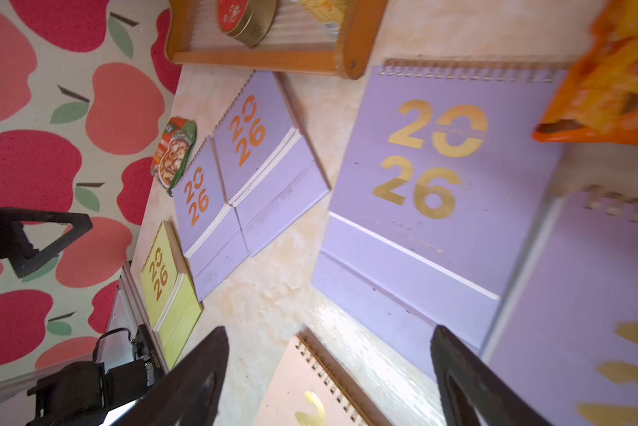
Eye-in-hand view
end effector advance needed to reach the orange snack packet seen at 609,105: 6.6cm.
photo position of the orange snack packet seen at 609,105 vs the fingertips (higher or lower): Higher.
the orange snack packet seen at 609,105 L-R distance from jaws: 14.0cm to the right.
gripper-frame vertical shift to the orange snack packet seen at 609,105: 7.6cm up.
